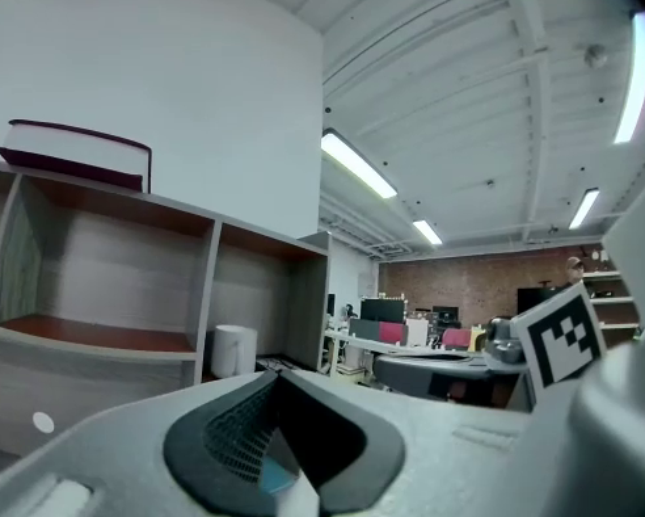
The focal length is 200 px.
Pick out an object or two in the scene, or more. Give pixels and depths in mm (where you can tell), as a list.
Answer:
- cup [231, 352]: 292 mm
- book [75, 151]

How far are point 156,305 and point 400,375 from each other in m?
0.398

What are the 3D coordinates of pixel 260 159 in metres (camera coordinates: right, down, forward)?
(-0.160, -0.273, 0.493)

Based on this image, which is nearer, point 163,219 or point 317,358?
point 163,219

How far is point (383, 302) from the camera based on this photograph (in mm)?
2521

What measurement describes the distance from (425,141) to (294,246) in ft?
7.841

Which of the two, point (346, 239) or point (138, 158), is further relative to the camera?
point (346, 239)

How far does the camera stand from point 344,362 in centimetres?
312.9

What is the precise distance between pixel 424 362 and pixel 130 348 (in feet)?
1.103

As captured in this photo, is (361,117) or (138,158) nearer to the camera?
(138,158)

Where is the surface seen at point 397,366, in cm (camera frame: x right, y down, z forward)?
(6.9, 9.2, 15.8)

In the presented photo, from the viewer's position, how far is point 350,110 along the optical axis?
1.724 m

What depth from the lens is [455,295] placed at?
4.307 m

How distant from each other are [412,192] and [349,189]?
0.985 meters

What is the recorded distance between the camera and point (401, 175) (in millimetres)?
2629

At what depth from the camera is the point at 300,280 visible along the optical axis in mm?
490

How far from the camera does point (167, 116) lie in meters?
0.314

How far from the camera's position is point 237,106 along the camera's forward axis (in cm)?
45.6
